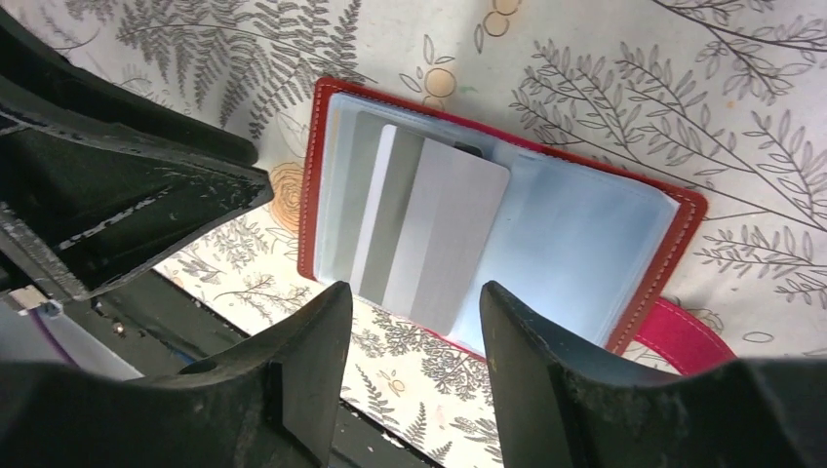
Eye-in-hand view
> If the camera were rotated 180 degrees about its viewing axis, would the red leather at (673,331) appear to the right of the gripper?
No
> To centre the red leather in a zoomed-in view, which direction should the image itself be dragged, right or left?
Left
